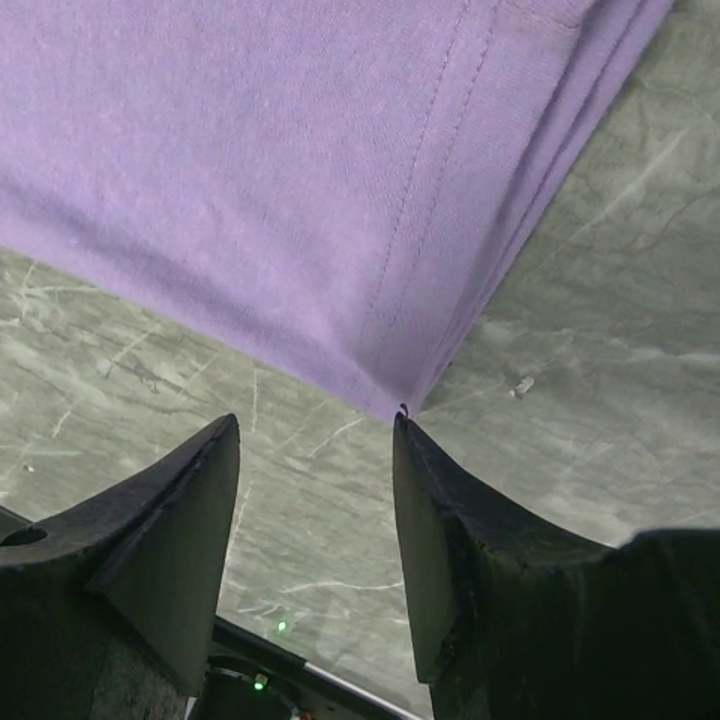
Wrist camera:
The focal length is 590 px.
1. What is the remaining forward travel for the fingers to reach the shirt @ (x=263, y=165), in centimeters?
Around 4.6 cm to go.
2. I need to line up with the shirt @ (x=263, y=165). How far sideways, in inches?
0.5 in left, approximately.
